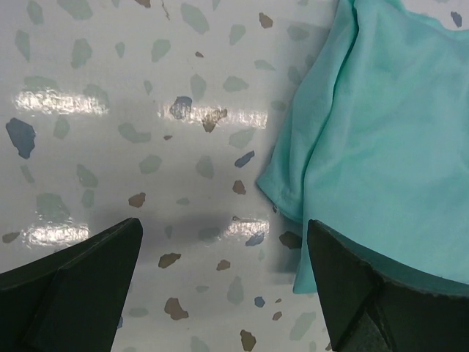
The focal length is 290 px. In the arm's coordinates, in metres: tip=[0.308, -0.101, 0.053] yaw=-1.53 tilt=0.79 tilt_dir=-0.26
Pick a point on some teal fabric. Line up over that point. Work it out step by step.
Teal fabric: pixel (370, 161)
Where the gripper would land: (206, 208)
Error right in the image ≈ 0.110 m
Error up in the image ≈ 0.033 m
Image right, in the arm's axes = (cos(yaw), sin(yaw)) = (cos(-1.53), sin(-1.53)) = (0.041, -0.999)
Image up, in the arm's axes = (-sin(yaw), cos(yaw)) = (0.999, 0.041)
Move = error right × image right + error up × image up = 0.110 × (0.041, -0.999) + 0.033 × (0.999, 0.041) = (0.037, -0.109) m
Target = tip + move = (0.308, -0.101) + (0.037, -0.109) = (0.345, -0.210) m
Length of the move = √(0.037² + (-0.109)²) = 0.115 m
Lined up before the move (within 0.02 m)? 0.115 ≥ 0.02, so no
